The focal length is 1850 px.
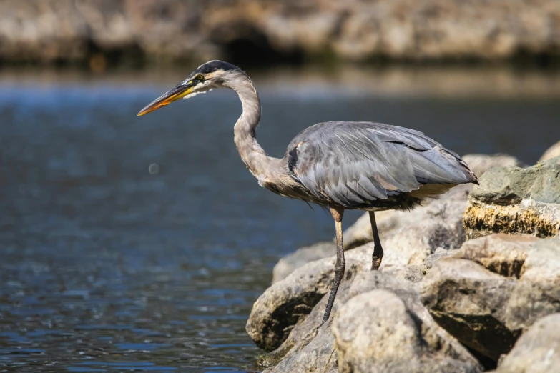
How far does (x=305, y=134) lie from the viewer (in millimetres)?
14445

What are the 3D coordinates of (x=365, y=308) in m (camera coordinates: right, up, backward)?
(0.47, -0.67, -10.10)

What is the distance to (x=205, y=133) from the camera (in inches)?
1777

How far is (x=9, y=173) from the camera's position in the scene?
34.6 meters

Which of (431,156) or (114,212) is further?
(114,212)

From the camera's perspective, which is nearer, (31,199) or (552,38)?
(31,199)

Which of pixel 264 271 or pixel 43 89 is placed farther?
pixel 43 89

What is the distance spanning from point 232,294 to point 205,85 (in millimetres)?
3753

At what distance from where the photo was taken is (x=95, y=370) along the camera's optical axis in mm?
14078

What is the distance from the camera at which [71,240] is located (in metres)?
24.6

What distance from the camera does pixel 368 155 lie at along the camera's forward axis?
13773 millimetres

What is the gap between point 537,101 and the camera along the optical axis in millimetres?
53969

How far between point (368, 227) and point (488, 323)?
7.11 metres

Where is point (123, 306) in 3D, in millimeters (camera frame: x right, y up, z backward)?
(-1534, -1181, -18078)

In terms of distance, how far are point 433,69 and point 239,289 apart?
59118mm

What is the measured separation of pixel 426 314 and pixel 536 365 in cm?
189

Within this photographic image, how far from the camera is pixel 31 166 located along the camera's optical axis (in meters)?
36.1

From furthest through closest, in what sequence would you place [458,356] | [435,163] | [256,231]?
[256,231] > [435,163] > [458,356]

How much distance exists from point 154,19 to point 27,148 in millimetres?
38665

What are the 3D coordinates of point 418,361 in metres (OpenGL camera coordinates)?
(0.73, -0.93, -9.73)

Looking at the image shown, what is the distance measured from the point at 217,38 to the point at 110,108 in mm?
27765

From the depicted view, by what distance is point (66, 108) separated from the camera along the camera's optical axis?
5178cm

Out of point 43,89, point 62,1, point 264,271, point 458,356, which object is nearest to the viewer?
point 458,356
